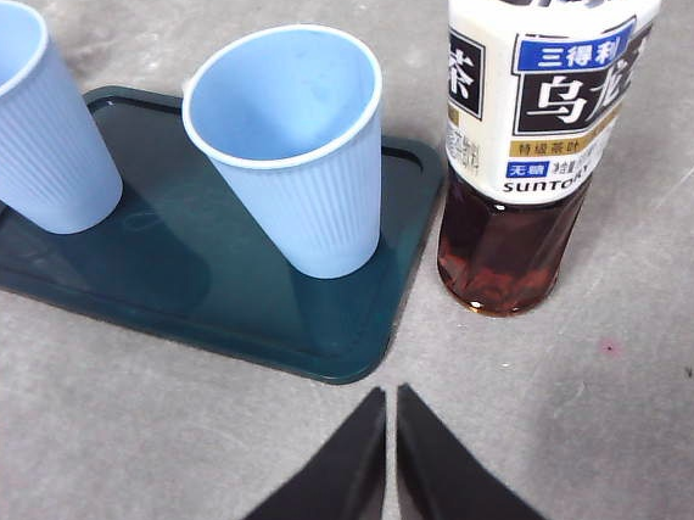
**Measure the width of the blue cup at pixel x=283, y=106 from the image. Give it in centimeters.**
Approximately 10.7 cm.

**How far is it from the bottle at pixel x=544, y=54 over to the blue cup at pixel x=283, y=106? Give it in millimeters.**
Somewhere around 161 mm.

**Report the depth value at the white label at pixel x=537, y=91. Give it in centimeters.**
Approximately 16.5 cm.

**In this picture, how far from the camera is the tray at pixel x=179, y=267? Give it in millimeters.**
Close to 320 mm.

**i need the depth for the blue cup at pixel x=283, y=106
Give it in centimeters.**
Looks like 28.0 cm.

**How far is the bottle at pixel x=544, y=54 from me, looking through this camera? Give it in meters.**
Its depth is about 0.154 m.

